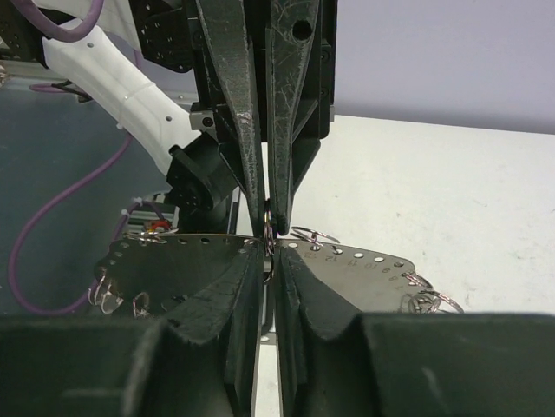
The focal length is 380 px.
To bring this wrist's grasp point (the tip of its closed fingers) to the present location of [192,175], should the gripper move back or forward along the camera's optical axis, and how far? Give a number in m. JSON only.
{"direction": "forward", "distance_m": 0.257}

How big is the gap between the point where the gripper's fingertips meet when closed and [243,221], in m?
0.402

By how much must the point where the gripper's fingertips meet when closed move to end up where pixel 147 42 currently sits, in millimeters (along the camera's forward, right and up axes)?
(147, -99, 150)

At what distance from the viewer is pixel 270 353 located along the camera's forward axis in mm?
435

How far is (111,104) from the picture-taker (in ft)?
1.393

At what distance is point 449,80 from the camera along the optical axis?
67.3cm

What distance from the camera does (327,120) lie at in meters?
0.202

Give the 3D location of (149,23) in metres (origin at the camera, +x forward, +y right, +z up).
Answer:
(0.283, -0.097, 0.140)

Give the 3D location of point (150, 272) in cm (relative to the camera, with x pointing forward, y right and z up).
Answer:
(16.9, -5.7, -2.9)

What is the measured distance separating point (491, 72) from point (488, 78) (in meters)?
0.012

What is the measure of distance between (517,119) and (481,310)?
44.3 centimetres

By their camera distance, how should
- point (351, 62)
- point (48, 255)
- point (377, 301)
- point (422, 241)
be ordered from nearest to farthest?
1. point (377, 301)
2. point (48, 255)
3. point (422, 241)
4. point (351, 62)

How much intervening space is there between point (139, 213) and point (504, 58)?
0.645m

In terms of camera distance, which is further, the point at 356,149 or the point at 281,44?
the point at 356,149

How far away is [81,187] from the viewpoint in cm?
55.5

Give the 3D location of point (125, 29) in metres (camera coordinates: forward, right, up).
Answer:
(0.319, -0.130, 0.153)

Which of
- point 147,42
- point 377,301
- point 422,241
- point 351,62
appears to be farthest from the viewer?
point 351,62

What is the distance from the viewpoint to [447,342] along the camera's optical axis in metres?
0.033

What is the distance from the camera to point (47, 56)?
0.417 m

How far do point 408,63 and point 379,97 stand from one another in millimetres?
79

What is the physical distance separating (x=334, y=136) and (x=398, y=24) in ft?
0.667

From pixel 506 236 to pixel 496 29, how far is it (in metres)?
0.329

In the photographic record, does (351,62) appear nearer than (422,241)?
No

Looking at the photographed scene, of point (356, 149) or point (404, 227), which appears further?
point (356, 149)

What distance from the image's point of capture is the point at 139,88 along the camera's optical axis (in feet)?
1.383

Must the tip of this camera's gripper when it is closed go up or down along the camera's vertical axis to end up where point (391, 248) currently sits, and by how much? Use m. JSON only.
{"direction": "down", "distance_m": 0.040}

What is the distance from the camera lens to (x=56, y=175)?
1.850ft
